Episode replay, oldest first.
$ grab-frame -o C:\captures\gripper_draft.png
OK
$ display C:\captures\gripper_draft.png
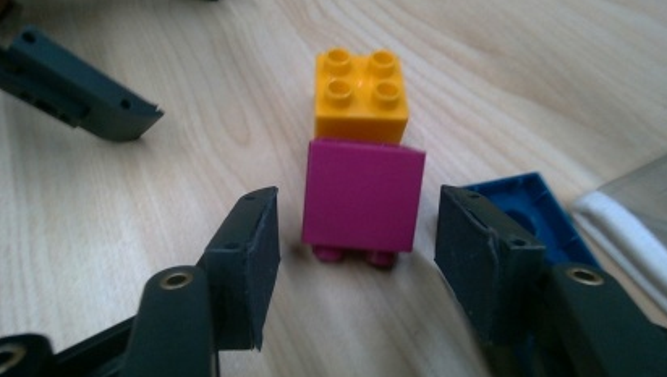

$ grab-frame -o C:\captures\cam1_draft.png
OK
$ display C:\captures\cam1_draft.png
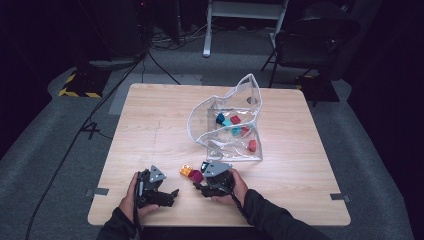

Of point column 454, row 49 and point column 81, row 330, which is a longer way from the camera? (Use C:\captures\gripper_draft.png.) point column 454, row 49
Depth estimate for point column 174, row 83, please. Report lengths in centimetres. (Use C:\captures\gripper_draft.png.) approx. 14.6 cm
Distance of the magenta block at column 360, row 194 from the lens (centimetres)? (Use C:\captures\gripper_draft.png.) approx. 10.1 cm
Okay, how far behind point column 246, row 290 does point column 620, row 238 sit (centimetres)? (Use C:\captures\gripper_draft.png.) approx. 4.6 cm
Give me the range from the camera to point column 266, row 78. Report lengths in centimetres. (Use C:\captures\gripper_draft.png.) approx. 15.1 cm
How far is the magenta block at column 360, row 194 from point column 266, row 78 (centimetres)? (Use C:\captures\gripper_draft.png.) approx. 7.9 cm
